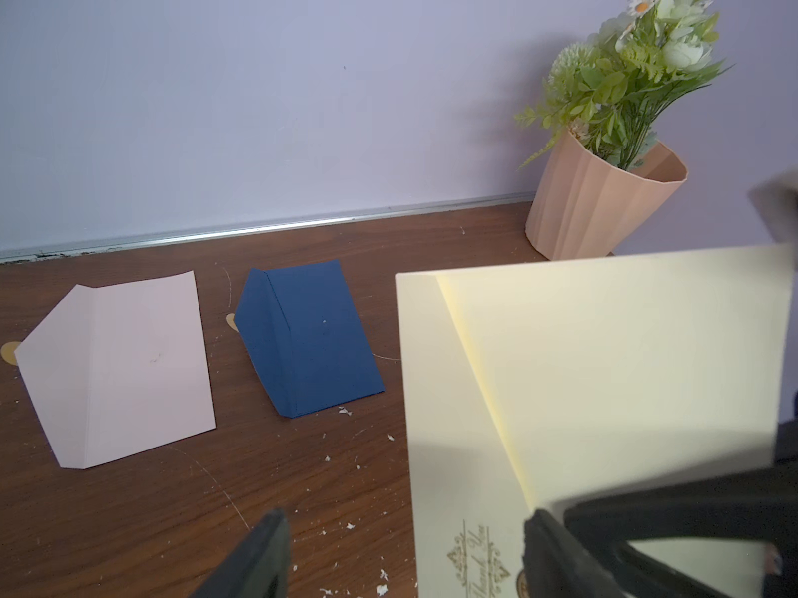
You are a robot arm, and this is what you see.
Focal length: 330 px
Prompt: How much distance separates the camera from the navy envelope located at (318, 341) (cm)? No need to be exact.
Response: 43

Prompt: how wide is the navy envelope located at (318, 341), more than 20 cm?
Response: No

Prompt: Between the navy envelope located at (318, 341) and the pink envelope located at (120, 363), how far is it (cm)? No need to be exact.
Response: 21

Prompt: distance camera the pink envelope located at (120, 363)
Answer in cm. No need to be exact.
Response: 37

